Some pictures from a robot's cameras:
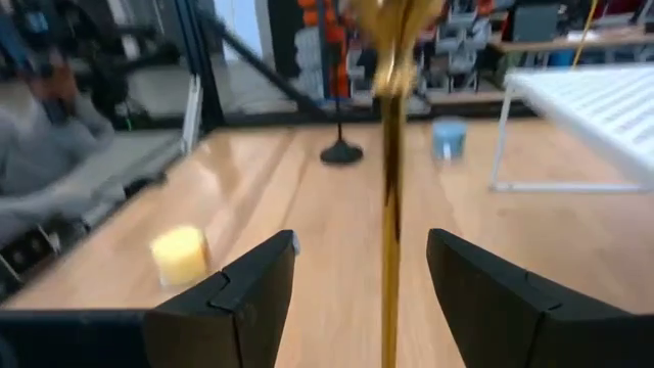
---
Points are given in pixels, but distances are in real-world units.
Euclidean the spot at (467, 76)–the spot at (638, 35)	99cm
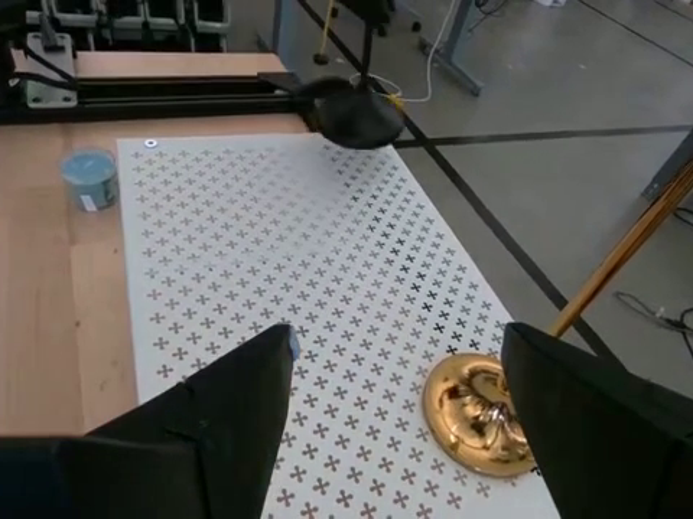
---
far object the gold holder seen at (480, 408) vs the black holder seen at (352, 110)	the black holder
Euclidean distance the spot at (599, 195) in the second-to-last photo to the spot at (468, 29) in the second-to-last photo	195cm
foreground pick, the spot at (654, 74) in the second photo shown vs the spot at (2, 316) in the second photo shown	the spot at (2, 316) in the second photo shown
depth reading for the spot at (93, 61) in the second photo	65cm
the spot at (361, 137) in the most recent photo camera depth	36cm
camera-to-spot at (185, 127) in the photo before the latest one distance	63cm
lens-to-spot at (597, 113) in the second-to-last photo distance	22cm
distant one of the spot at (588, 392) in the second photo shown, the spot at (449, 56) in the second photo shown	the spot at (449, 56) in the second photo shown
